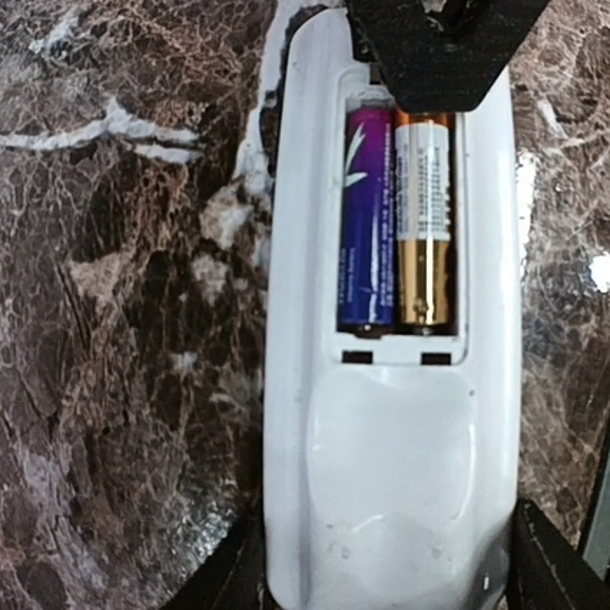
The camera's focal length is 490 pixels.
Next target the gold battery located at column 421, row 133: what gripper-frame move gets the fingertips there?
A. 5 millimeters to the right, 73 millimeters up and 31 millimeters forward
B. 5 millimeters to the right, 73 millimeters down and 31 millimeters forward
A
